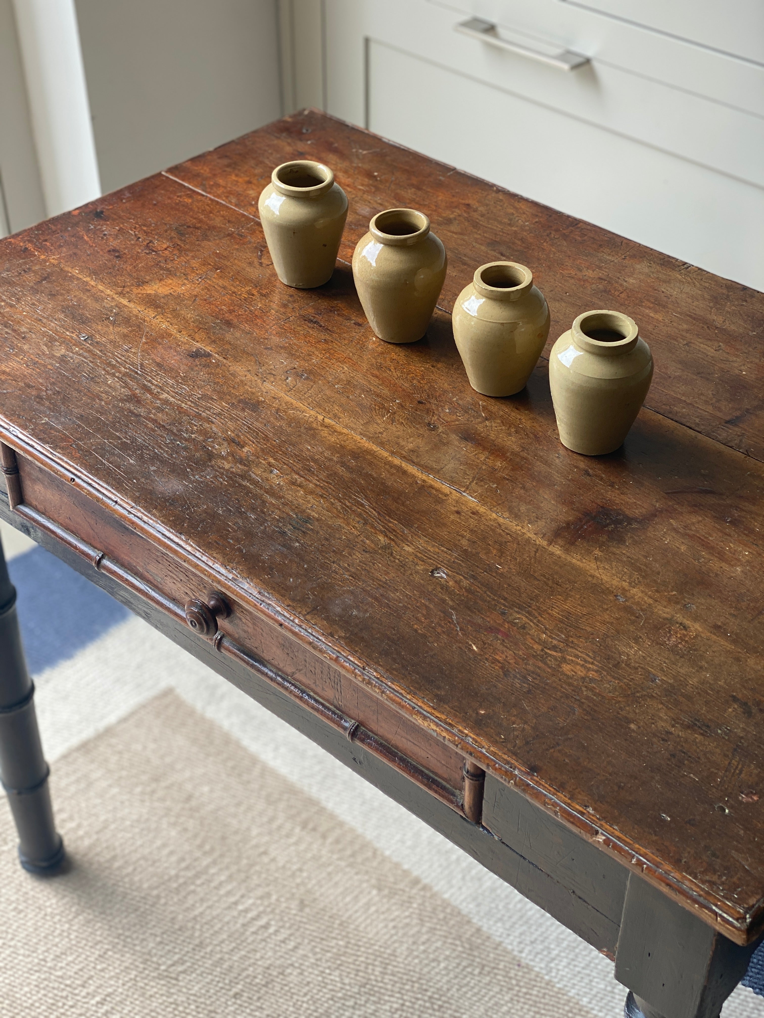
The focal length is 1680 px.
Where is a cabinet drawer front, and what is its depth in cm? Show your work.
Position in the image: (237, 628)
Edges: (17, 463), (460, 784)
Apparent size = √((460 - 17)² + (784 - 463)²) = 547 px
Actual size ≈ 45.5 cm
Depth = focal length × actual size / apparent size = 1680 × 45.5 / 547 = 139.7 cm
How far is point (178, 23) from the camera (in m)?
2.490
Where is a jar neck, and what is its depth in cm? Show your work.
Position in the image: (604, 333)
Edges: (570, 331), (639, 335)
Apparent size = √((639 - 570)² + (335 - 331)²) = 69 px
Actual size ≈ 5.8 cm
Depth = focal length × actual size / apparent size = 1680 × 5.8 / 69 = 141.2 cm
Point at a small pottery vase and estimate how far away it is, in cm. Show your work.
Position in the image: (599, 381)
Edges: (587, 455), (609, 311)
Apparent size = √((609 - 587)² + (455 - 311)²) = 146 px
Actual size ≈ 12.2 cm
Depth = focal length × actual size / apparent size = 1680 × 12.2 / 146 = 140.4 cm
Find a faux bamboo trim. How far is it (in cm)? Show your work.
Position in the image: (255, 663)
Edges: (19, 504), (462, 809)
Apparent size = √((462 - 19)² + (809 - 504)²) = 538 px
Actual size ≈ 44.3 cm
Depth = focal length × actual size / apparent size = 1680 × 44.3 / 538 = 138.3 cm
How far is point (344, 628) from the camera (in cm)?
128.9
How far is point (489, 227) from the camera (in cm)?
173.1
